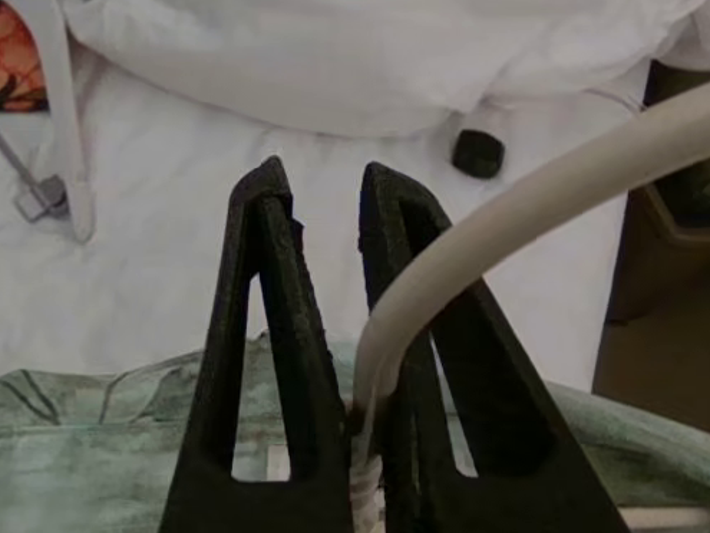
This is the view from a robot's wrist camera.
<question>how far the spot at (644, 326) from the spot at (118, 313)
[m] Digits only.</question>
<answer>1.146</answer>
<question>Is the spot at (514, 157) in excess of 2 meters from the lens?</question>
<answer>No</answer>
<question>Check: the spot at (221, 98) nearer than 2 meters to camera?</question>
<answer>Yes</answer>
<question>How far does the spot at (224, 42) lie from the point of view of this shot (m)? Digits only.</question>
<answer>0.896</answer>
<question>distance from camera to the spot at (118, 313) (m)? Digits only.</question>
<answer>0.840</answer>
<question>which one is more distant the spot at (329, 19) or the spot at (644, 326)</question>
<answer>spot at (644, 326)</answer>
